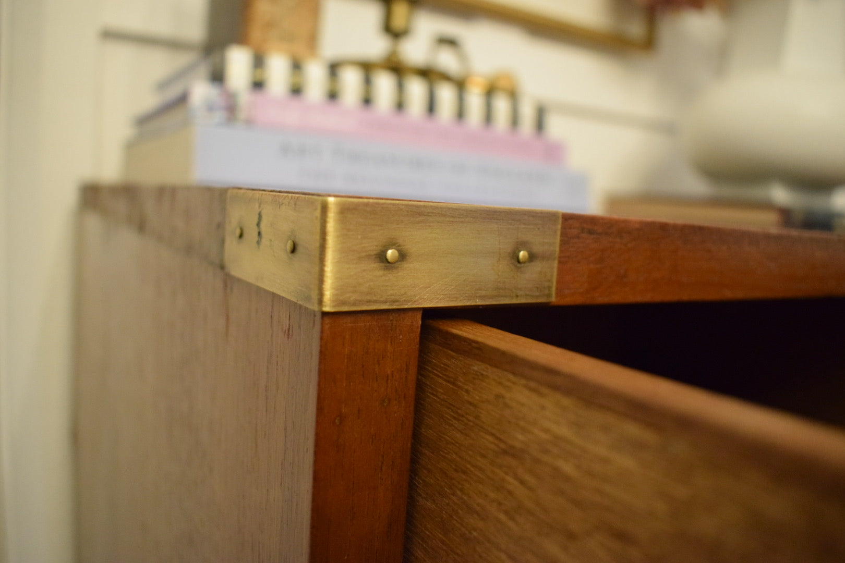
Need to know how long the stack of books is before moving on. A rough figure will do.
Approximately 321 millimetres
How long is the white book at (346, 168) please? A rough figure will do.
Approximately 316 millimetres
